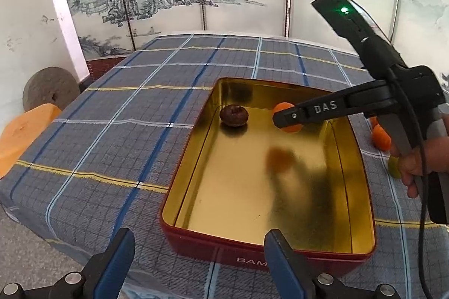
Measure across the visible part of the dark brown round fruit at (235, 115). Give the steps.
Real span: about 3.8 cm
Edge pixels: (219, 115), (248, 115)
Span in the image = 248 - 219 = 29 px
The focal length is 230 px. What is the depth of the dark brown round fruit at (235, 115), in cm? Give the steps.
Distance from the camera = focal length * real span / span in the image = 230 * 3.8 / 29 = 30.1 cm
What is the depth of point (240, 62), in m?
0.454
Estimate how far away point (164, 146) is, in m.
0.295
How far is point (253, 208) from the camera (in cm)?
22.4
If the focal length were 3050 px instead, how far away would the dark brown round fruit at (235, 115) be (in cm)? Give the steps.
Distance from the camera = focal length * real span / span in the image = 3050 * 3.8 / 29 = 399.7 cm
